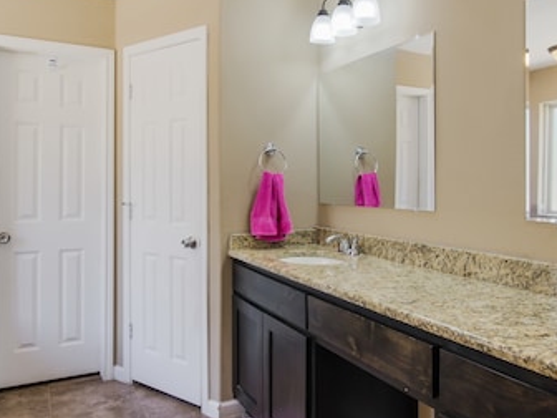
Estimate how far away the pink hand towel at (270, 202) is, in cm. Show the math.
Edges: (270, 171), (270, 242)
Physical size ≈ 38.7 cm
Size in pixels = 242 − 171 = 71 px
Focal length ≈ 460 px
Distance = focal length × physical size ÷ size in pixels = 460 × 38.7 ÷ 71 = 250.7 cm
